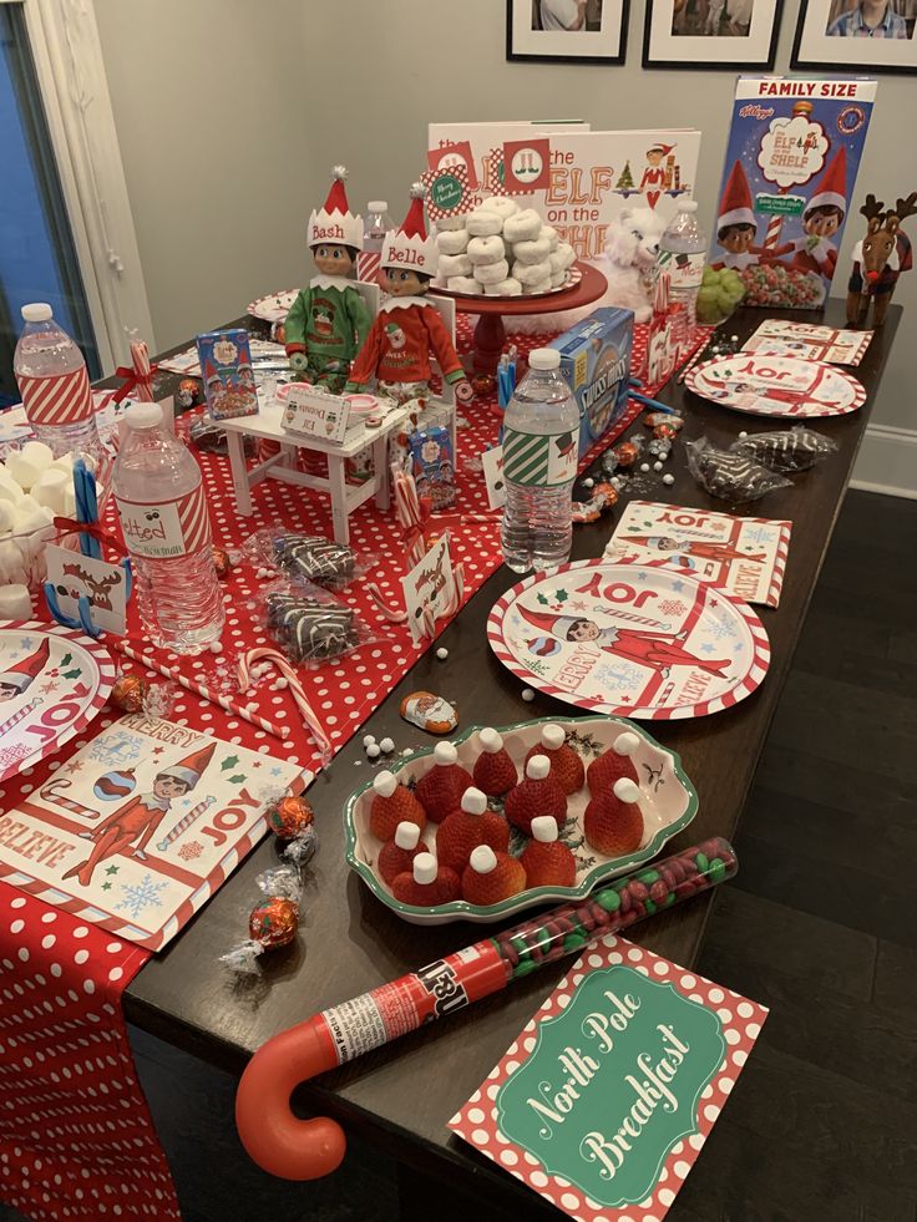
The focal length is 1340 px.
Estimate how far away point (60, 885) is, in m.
0.846
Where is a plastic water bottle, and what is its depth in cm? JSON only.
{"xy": [167, 533], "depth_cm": 100.6}
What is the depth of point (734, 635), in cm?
105.0
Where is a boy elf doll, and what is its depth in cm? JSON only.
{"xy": [329, 298], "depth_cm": 129.9}
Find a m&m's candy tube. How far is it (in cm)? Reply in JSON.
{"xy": [441, 1002], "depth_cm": 77.5}
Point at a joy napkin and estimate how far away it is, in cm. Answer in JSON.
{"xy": [708, 546], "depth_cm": 119.0}
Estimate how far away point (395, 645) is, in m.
1.062
